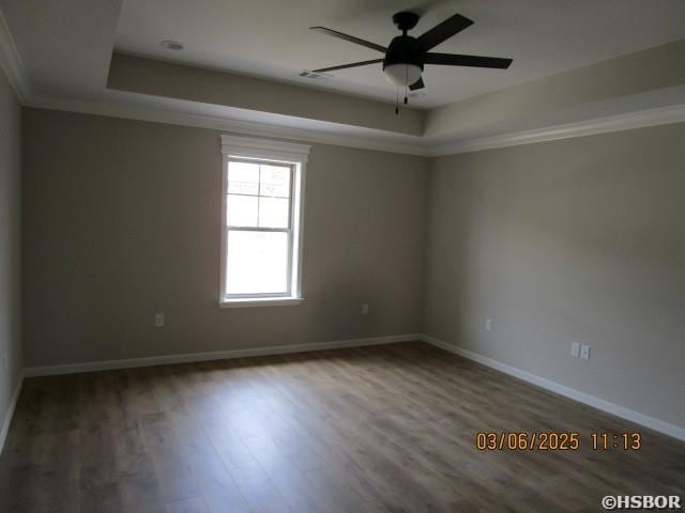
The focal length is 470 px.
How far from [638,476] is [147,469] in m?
2.87

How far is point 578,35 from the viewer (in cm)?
288

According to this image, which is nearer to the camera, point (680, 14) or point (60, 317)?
point (680, 14)

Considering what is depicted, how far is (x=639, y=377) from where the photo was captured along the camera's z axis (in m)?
3.61

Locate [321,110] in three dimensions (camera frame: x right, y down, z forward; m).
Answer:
(-0.19, -1.36, 4.41)

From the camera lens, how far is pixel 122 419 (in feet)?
10.7

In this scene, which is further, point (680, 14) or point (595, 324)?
point (595, 324)

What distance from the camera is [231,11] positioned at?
2754 millimetres

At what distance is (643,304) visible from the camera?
3598mm

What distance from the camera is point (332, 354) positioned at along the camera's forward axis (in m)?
5.12

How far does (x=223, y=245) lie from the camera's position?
4.66 m

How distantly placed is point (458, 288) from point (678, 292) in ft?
7.37

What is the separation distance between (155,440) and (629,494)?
2.80 metres

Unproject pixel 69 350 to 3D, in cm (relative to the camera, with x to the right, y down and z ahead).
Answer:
(-238, 81, 410)

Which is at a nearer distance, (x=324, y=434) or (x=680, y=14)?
(x=680, y=14)

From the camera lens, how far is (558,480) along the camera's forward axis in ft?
8.93

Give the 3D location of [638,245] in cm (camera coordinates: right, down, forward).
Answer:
(228, -9, 363)

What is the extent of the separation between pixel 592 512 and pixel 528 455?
59 centimetres

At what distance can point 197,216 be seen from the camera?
4531 millimetres

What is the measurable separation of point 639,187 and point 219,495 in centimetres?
360

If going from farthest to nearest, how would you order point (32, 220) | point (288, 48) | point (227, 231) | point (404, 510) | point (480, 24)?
point (227, 231) > point (32, 220) > point (288, 48) > point (480, 24) > point (404, 510)

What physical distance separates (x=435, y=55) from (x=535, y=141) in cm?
233

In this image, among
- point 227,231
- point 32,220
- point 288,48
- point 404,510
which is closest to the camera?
point 404,510
